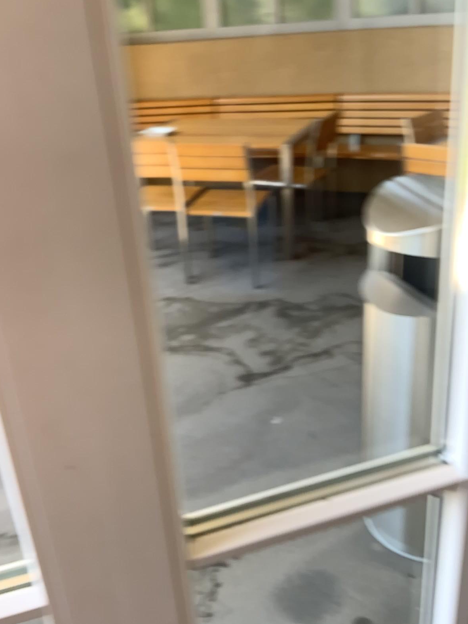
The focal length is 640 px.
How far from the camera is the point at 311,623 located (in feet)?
5.68

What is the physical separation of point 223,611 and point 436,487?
44.9 inches

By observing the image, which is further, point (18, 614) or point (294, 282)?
point (294, 282)

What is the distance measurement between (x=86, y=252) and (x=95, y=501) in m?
0.27

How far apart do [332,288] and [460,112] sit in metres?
3.08

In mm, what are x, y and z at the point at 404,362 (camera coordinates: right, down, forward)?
(606, 178, 2290)

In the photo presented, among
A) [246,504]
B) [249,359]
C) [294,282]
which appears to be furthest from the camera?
[294,282]

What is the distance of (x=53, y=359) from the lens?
59cm

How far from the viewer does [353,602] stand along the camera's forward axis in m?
1.78

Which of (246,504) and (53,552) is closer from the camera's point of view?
(53,552)

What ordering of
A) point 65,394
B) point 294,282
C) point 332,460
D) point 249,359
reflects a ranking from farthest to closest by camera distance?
1. point 294,282
2. point 249,359
3. point 332,460
4. point 65,394

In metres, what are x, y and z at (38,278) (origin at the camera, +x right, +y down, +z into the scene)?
(-0.17, -0.03, 0.55)

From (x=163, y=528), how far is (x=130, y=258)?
1.04 feet

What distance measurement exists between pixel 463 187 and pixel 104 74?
39 centimetres

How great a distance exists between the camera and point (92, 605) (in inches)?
28.4

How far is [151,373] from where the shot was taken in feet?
2.05

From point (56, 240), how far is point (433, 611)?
79 cm

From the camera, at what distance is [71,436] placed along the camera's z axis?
62 centimetres

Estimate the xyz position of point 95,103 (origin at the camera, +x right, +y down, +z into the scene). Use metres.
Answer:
(-0.11, -0.17, 0.51)

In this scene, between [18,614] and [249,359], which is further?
[249,359]

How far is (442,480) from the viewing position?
817 millimetres

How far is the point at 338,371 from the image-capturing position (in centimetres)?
291

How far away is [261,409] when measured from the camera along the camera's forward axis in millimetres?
2642
